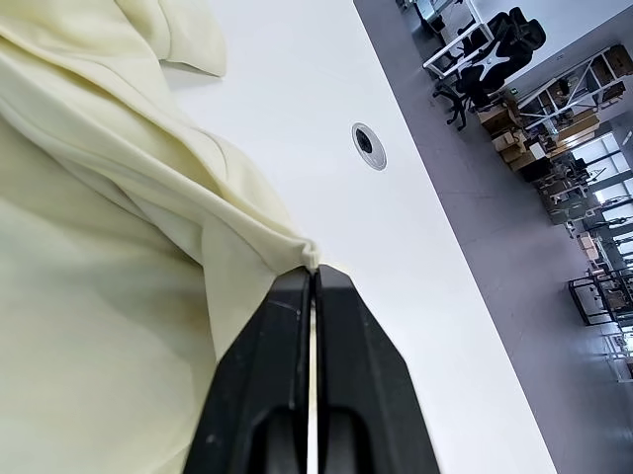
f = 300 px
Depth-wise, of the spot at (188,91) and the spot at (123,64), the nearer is the spot at (123,64).
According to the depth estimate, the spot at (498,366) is 369 millimetres from the camera.
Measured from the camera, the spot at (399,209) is 342 millimetres away.
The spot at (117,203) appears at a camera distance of 130 millimetres.
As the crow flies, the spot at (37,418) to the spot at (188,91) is 195 millimetres.
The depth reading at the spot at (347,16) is 437 millimetres.
